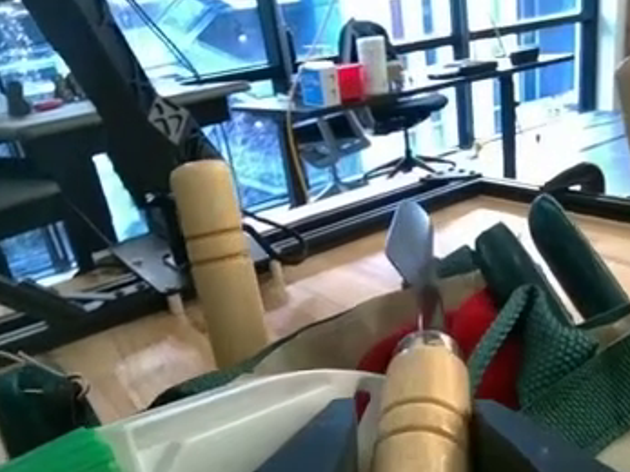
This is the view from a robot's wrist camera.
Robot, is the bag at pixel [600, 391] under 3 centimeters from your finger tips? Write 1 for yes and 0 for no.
0
